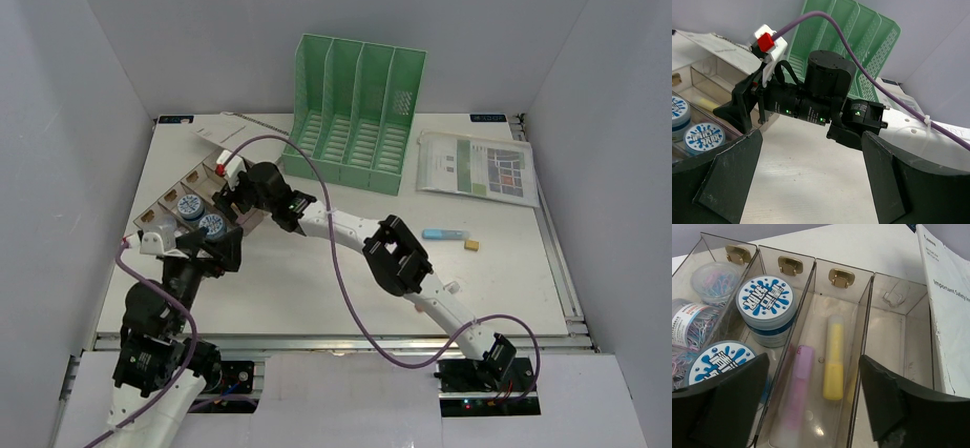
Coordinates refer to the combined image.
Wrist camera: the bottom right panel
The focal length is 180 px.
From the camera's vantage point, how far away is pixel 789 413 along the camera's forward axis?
0.708 feet

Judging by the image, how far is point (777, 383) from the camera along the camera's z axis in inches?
6.99

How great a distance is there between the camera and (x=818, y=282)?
10.80 inches

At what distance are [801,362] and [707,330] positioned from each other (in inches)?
4.49

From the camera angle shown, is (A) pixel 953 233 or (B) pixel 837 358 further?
(A) pixel 953 233

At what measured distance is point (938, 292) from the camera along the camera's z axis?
0.23m

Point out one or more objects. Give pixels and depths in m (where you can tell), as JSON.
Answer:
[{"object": "yellow highlighter", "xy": [833, 359], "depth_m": 0.234}, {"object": "booklet", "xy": [949, 307], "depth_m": 0.235}, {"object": "pink highlighter", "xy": [797, 387], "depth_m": 0.228}, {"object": "box", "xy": [869, 313]}]

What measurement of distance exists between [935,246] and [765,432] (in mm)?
338

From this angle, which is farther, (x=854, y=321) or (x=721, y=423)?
(x=854, y=321)

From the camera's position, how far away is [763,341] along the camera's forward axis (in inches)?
8.96

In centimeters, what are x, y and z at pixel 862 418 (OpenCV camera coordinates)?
(5.0, 9.7, 22.1)

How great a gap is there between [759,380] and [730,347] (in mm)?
65

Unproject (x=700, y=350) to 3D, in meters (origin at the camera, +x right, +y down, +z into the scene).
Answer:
(-0.131, 0.012, 0.195)

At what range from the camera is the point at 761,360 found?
130 mm

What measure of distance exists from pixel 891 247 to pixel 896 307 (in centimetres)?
16.1

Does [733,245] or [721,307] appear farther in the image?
[733,245]

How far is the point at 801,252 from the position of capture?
336 mm

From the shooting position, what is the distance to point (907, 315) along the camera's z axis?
11.35 inches
